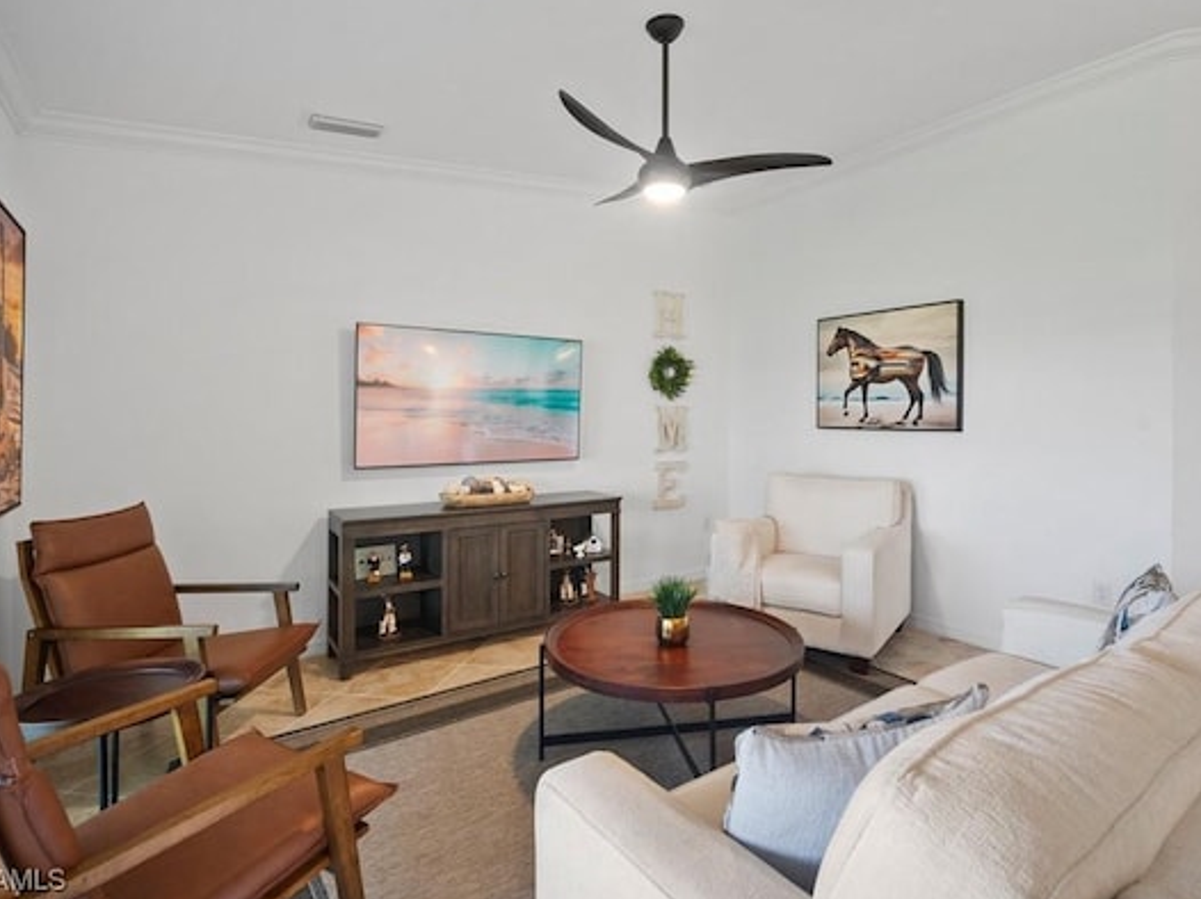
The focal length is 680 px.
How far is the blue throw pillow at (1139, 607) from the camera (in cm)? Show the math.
Endpoints: (1100, 645), (1175, 592)
Real span: about 25.9 cm
Span in pixels = sqrt((1175 - 1100)^2 + (645 - 592)^2) = 92 px
Distance from the camera = focal length * real span / span in pixels = 680 * 25.9 / 92 = 191.4 cm
